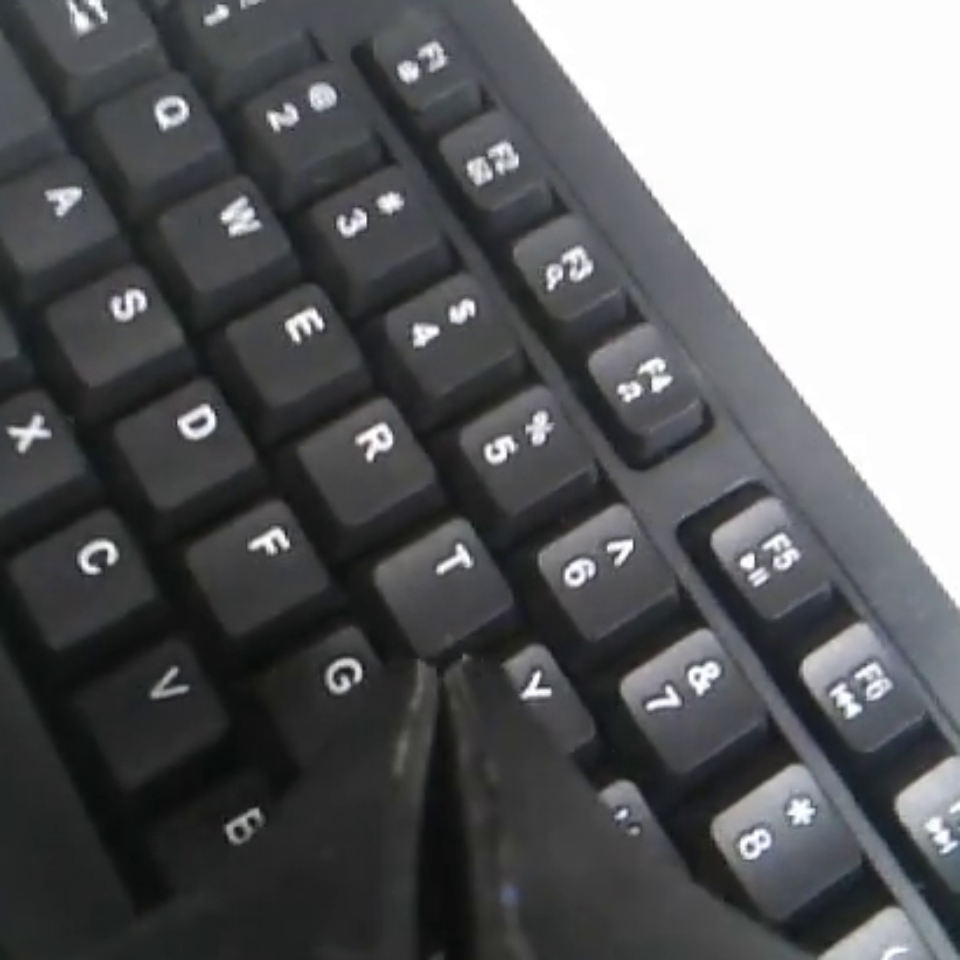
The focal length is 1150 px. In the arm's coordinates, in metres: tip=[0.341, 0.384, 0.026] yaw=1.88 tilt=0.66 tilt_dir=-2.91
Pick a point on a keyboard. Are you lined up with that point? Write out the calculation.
Keyboard: pixel (89, 444)
Where the gripper would land, going straight down: (422, 809)
Offset right in the image: about -0.045 m
Offset up in the image: about 0.045 m
Image right, in the arm's axes = (cos(yaw), sin(yaw)) = (cos(1.88), sin(1.88)) = (-0.304, 0.953)
Image up, in the arm's axes = (-sin(yaw), cos(yaw)) = (-0.953, -0.304)
Move = offset right * image right + offset up * image up = -0.045 * (-0.304, 0.953) + 0.045 * (-0.953, -0.304) = (-0.029, -0.057) m
Target = tip + move = (0.341, 0.384) + (-0.029, -0.057) = (0.312, 0.327) m
Length of the move = sqrt((-0.029)^2 + (-0.057)^2) = 0.064 m
Lined up (within 0.02 m)? 0.064 >= 0.02, so no
